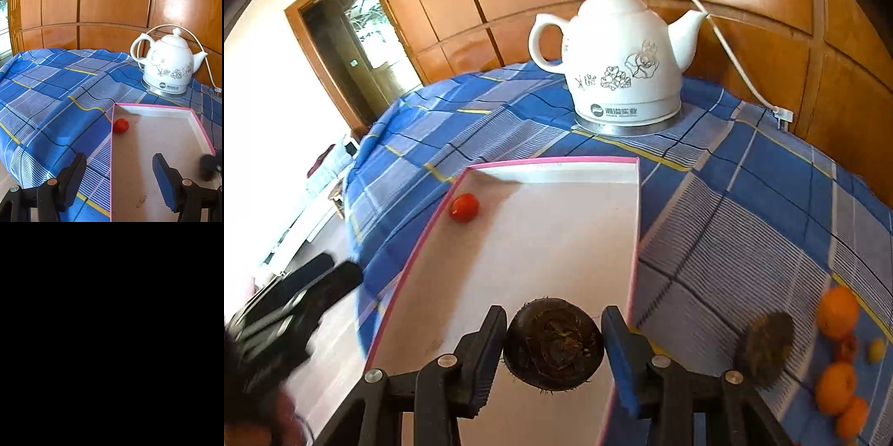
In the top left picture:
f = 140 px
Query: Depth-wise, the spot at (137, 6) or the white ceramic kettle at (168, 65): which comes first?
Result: the white ceramic kettle at (168, 65)
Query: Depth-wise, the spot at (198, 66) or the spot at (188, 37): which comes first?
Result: the spot at (198, 66)
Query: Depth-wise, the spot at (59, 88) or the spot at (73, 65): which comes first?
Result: the spot at (59, 88)
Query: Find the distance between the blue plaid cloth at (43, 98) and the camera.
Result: ~34.6 cm
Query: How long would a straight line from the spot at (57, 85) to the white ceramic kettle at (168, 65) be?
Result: ~32.6 cm
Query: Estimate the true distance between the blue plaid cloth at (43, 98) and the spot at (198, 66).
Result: ~46.1 cm
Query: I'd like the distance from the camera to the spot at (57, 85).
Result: ~39.7 cm
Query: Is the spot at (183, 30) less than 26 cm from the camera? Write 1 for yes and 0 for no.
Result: 0
